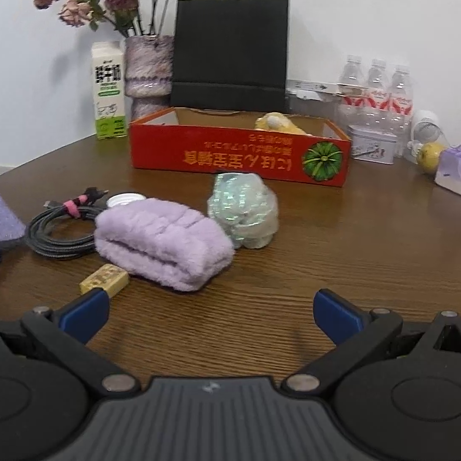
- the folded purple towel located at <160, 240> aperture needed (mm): 62
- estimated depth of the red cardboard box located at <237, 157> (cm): 44.8
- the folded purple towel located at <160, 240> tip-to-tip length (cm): 11.1
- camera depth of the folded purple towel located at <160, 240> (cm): 21.1
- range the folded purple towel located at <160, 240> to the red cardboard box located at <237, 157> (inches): 10.6
